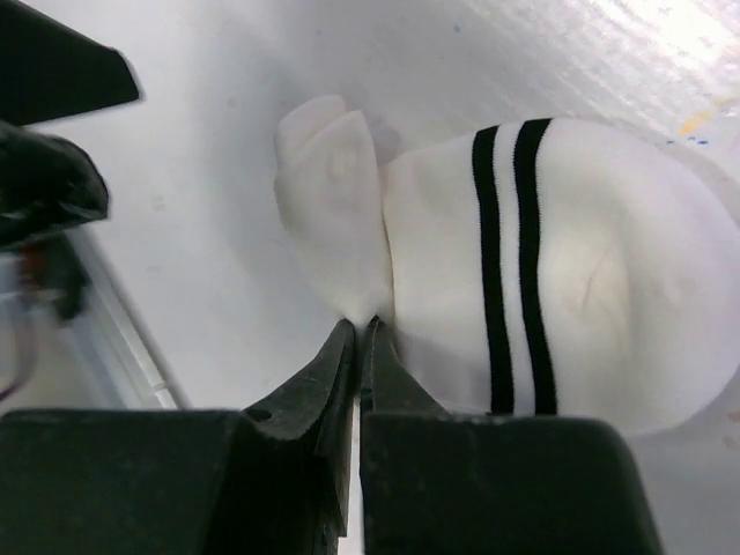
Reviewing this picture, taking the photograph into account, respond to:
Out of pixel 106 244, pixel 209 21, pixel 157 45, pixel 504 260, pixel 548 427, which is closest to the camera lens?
pixel 548 427

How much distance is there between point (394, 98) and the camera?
0.140 m

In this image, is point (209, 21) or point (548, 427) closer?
point (548, 427)

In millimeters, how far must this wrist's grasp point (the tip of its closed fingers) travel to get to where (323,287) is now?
21

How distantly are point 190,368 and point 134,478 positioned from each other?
0.248 metres

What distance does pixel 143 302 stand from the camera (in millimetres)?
280

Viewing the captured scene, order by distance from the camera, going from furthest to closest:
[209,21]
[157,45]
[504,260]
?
[157,45]
[209,21]
[504,260]

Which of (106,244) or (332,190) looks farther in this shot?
(106,244)

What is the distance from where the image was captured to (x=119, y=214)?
278 mm

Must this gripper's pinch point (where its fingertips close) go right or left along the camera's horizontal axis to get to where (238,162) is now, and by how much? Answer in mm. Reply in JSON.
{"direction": "left", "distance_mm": 55}

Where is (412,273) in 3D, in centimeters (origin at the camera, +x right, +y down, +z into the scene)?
(1.0, -0.1, 13.9)

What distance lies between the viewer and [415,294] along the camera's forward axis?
13.9 cm

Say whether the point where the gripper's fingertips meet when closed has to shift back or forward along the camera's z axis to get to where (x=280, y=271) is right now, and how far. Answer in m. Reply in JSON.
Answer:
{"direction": "forward", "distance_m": 0.042}

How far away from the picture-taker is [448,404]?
140 mm

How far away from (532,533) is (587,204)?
9.2cm

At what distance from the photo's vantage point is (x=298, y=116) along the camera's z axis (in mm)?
134

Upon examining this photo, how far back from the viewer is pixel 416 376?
144 mm

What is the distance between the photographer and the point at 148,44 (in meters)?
0.221

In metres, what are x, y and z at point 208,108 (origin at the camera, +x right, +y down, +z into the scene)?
(-0.076, -0.074, 0.200)

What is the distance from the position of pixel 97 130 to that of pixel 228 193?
136 millimetres

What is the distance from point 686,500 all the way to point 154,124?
0.262m

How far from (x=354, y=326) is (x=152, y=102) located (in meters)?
0.176

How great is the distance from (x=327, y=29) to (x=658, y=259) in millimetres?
123

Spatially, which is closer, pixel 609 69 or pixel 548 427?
pixel 548 427

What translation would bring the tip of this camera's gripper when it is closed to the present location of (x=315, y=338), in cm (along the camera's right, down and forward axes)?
(-2.1, 0.7, 3.5)

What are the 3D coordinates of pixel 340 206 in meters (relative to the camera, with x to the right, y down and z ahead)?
(-0.011, -0.020, 0.134)

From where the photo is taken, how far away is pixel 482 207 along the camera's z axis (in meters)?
0.123
